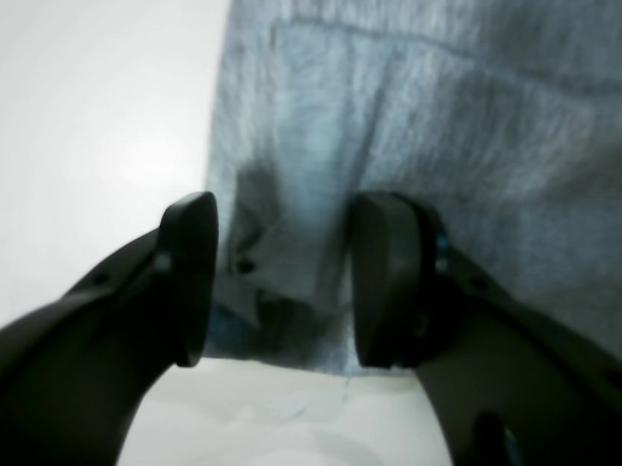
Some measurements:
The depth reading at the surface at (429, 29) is 13 cm.
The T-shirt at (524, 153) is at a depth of 13 cm.
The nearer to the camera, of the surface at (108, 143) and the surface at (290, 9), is the surface at (290, 9).
